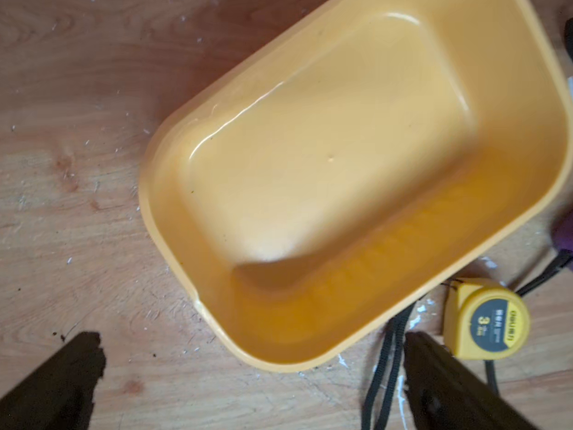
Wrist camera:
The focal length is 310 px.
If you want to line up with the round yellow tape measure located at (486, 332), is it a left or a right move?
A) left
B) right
B) right
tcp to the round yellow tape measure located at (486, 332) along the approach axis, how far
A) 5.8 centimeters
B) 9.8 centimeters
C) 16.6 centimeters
B) 9.8 centimeters
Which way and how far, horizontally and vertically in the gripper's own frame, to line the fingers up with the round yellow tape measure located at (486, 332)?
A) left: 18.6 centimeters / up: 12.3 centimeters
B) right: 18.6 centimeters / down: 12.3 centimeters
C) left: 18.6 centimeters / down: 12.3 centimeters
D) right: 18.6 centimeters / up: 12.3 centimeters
B) right: 18.6 centimeters / down: 12.3 centimeters
